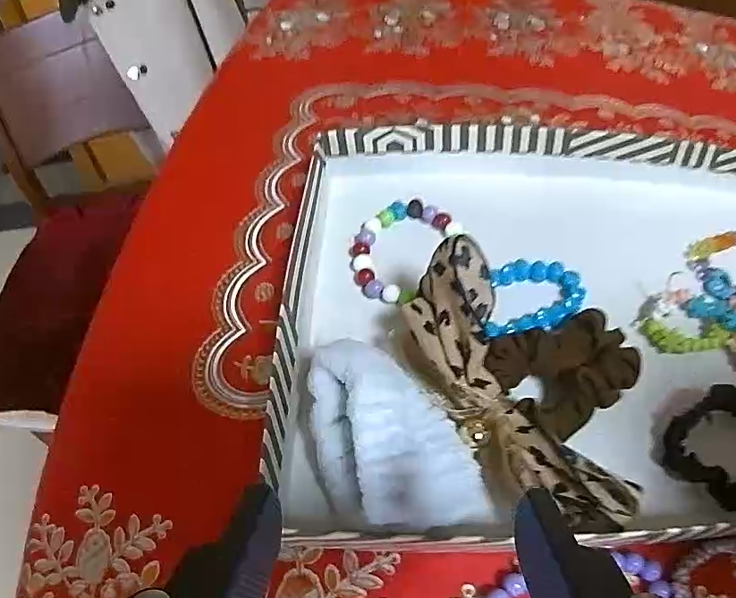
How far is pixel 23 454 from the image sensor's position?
1078mm

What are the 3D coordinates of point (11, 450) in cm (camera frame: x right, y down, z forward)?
(-86.5, 33.3, 108.7)

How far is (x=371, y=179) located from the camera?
1.097 ft

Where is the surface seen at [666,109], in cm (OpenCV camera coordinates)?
(23.1, -15.8, 37.3)

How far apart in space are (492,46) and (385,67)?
98 mm

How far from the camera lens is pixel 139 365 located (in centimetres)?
27.6

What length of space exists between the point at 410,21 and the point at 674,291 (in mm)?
355

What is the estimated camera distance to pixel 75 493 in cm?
23.4

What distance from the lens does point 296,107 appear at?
15.71 inches

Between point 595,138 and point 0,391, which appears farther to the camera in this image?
point 0,391

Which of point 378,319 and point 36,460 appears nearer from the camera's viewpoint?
point 378,319

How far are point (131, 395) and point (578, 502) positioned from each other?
21.9 centimetres

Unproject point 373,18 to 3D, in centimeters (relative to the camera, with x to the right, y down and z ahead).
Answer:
(0.2, -27.4, 48.8)

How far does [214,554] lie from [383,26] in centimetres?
49.2

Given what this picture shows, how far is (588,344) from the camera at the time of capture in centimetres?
23.7

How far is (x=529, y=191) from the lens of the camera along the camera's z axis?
318mm

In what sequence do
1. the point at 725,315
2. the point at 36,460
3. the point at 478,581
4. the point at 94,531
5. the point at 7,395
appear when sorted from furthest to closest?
the point at 36,460, the point at 7,395, the point at 725,315, the point at 94,531, the point at 478,581

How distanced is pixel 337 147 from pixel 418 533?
0.737ft

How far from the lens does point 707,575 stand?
0.597 ft

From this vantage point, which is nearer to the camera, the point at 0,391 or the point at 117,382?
the point at 117,382

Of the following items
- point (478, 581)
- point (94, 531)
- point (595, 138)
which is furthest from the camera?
point (595, 138)

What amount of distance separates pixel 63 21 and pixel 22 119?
0.673 feet

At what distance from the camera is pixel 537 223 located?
0.302m
